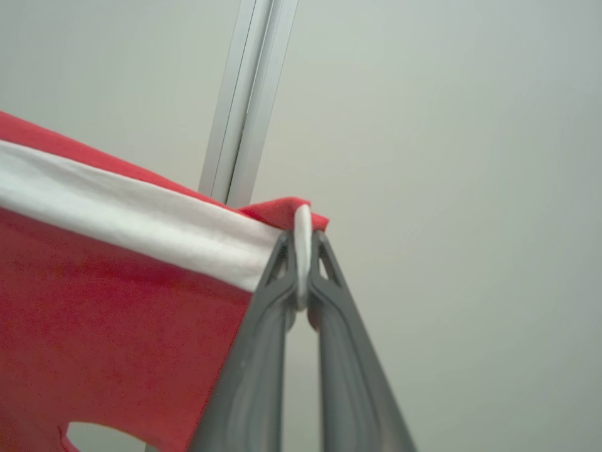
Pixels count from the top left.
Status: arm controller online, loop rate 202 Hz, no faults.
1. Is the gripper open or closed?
Closed on the cloth
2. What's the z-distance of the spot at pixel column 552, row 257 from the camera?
14.3 in
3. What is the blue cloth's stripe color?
The cloth is red rather than blue, and its stripe is white.
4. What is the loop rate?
The loop rate is 202 Hz.
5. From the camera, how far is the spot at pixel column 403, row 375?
15.2 in
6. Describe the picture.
A gray two-fingered gripper holds the corner of a red cloth with a white stripe in front of a pale wall with a metallic strip.
